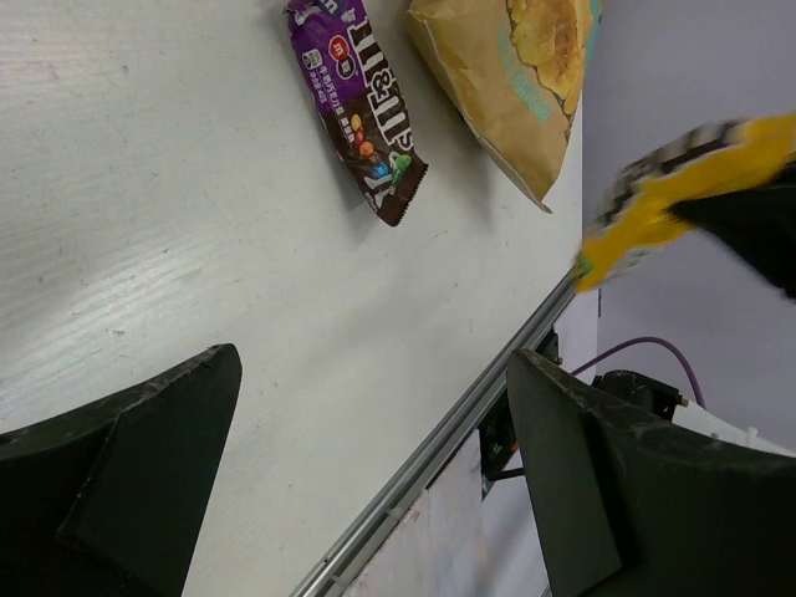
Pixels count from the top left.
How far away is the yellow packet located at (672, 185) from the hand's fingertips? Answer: approx. 15.3 centimeters
